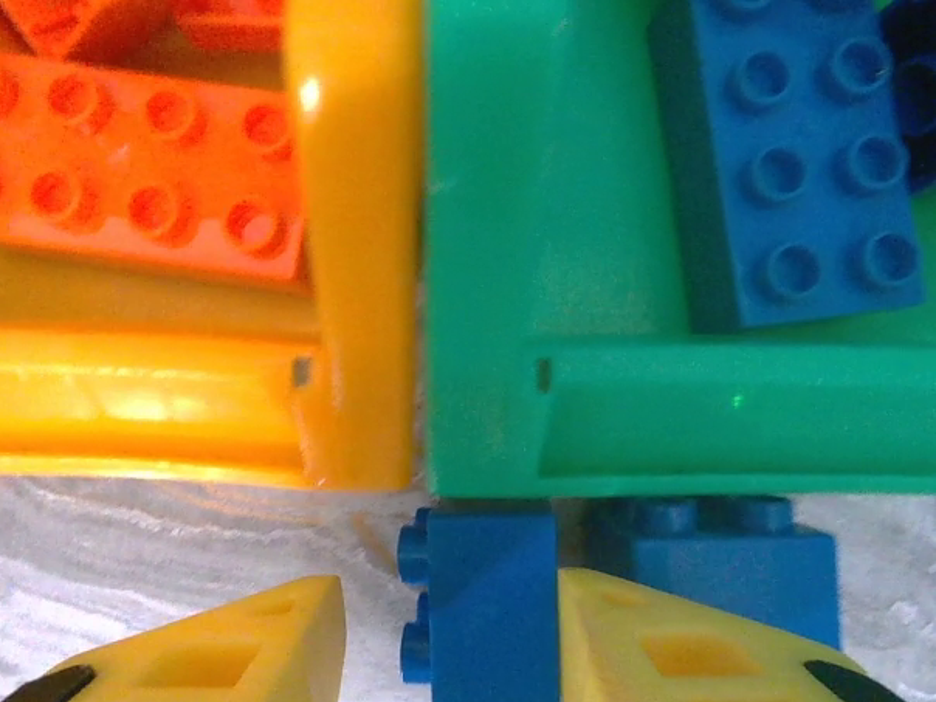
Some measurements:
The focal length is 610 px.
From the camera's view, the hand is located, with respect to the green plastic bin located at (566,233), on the left.
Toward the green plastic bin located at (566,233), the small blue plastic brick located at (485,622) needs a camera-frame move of 1.8 centimetres to the right, 6.4 centimetres up and 3.1 centimetres forward.
